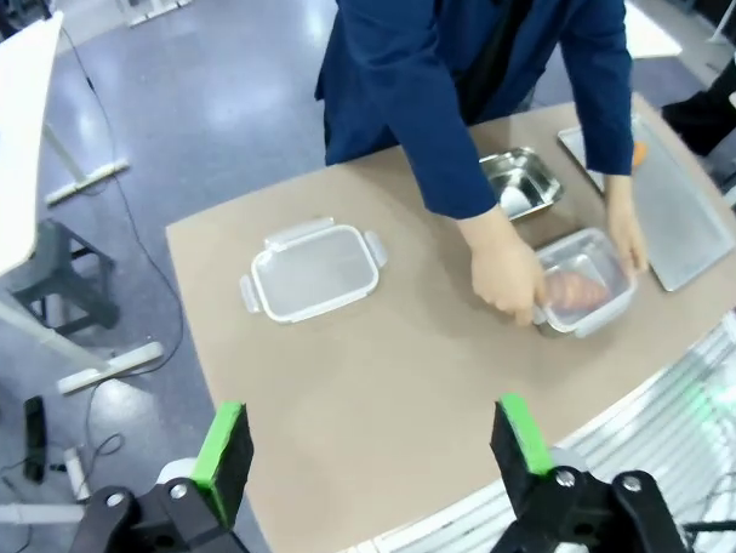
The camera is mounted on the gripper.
(1) The container located at (581, 285) and pixel (186, 12): which is further from the camera?
Solution: The farther one is pixel (186, 12).
(2) I'm checking: pixel (618, 386) further than 0.31 m from the camera? (Y/N)
Solution: Y
(3) Give me the direct distance from the container located at (581, 285) to pixel (618, 386).
Solution: I'd say 0.18 m.
(4) How far away from the viewer does pixel (85, 126) sit?
Solution: Depth: 2.05 m.
(5) How far is pixel (283, 21) from where the picture was taken?
Solution: I'd estimate 2.45 m.
(6) Estimate the distance from the camera to pixel (80, 189).
Solution: 1.85 m or so.
